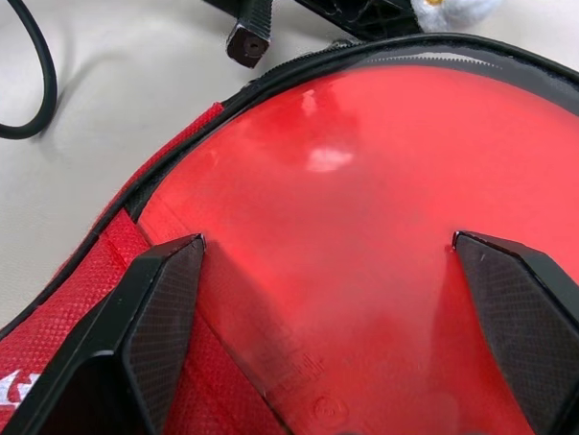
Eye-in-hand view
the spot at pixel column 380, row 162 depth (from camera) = 4.6 inches
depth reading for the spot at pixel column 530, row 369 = 2.8 inches
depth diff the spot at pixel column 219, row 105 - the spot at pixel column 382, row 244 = 1.3 inches
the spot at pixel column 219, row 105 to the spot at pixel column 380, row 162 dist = 2.5 inches
